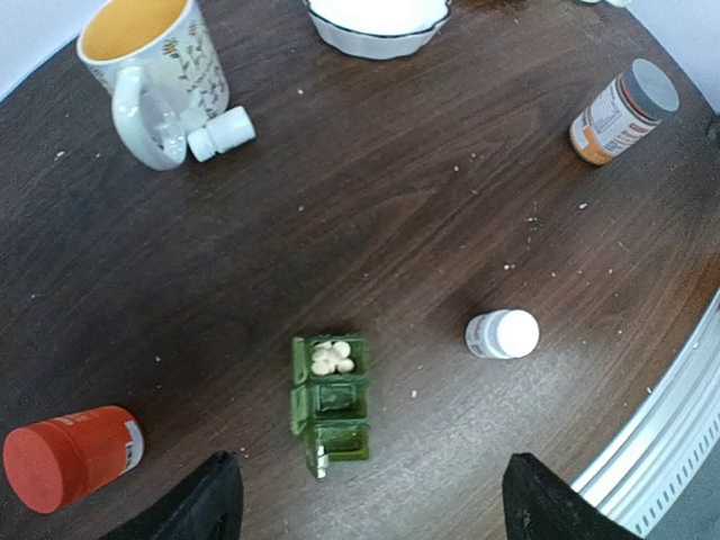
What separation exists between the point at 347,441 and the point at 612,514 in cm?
26.0

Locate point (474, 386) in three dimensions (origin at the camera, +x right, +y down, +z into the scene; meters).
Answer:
(0.078, 0.079, 0.269)

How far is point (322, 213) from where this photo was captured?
0.284 meters

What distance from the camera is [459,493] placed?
0.253 meters

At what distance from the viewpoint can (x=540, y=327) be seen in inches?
11.03

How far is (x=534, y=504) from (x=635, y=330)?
11.60 inches

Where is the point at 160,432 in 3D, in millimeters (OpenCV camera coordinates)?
(-161, 117, 245)

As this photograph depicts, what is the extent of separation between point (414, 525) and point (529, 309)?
0.191 m

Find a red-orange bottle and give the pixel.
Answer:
(71, 459)

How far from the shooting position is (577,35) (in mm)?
349

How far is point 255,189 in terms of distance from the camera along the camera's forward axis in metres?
0.283

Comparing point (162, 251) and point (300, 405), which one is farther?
point (162, 251)

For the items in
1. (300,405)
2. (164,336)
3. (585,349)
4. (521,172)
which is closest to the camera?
(300,405)

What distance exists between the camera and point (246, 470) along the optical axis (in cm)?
24.5

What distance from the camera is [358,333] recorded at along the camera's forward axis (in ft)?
0.886

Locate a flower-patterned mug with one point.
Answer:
(152, 62)

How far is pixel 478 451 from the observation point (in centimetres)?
26.0

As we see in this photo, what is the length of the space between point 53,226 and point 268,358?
0.804 feet

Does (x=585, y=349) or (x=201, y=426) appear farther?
(x=585, y=349)

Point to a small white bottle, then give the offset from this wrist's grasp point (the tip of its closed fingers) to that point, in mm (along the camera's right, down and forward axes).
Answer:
[503, 333], offset (79, -21, 125)

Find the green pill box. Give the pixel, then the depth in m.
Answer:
(329, 398), 0.258 m
